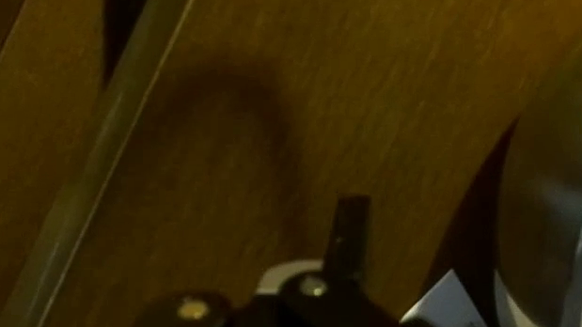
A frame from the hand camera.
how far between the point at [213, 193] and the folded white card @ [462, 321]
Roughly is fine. ~4 in
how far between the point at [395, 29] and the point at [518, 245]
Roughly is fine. ~3 in
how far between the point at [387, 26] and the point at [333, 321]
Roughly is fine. ~4 in
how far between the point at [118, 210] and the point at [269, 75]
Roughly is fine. ~2 in
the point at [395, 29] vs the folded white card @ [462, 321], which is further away The folded white card @ [462, 321]
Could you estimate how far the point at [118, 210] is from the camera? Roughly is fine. ~7 in
